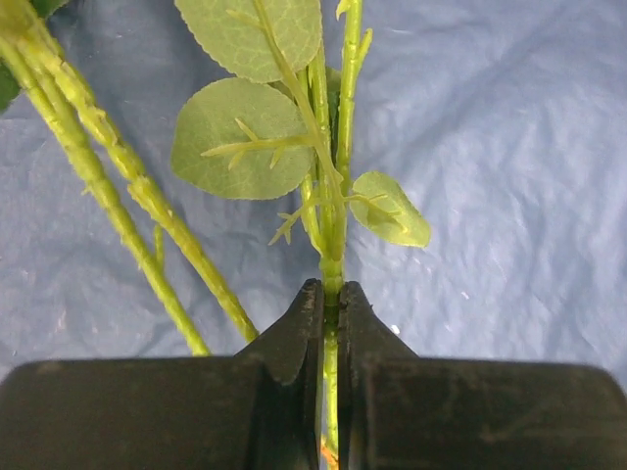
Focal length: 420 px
**what is distance of point (463,211) to the camera**
16.1 cm.

**what is distance of the blue paper at (556,196) to the camera**
16.4 cm.

**what is distance of point (435,248) to the camera**
16.5 cm.

**what is distance of point (279,151) to the camera**
11.2 cm.

**what is distance of point (85,291) to the camera**
15.1 cm.

**what is distance of point (74,230) to the camera**
14.4 cm.

**So how far is point (435,248) from the blue paper at (556,196)?**
5.4 cm.

**Point (491,114) — depth?**
15.0 cm.

